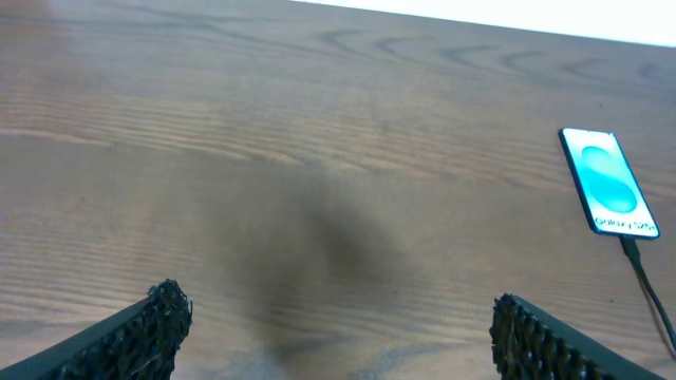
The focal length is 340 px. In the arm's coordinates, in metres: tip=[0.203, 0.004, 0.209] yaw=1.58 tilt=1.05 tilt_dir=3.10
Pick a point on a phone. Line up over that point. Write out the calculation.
Phone: at (618, 212)
Spot straight below the gripper: below the image
Offset right in the image ≈ 0.344 m
Offset up in the image ≈ 0.176 m
Image right, in the arm's axes = (cos(yaw), sin(yaw)) = (cos(1.58), sin(1.58)) = (-0.009, 1.000)
Image up, in the arm's axes = (-sin(yaw), cos(yaw)) = (-1.000, -0.009)
Move = offset right × image right + offset up × image up = 0.344 × (-0.009, 1.000) + 0.176 × (-1.000, -0.009) = (-0.179, 0.342) m
Goal = tip + move = (0.203, 0.004) + (-0.179, 0.342) = (0.024, 0.346) m
Distance to move = √((-0.179)² + 0.342²) = 0.386 m
Lined up already (within 0.02 m)? 0.386 ≥ 0.02, so no
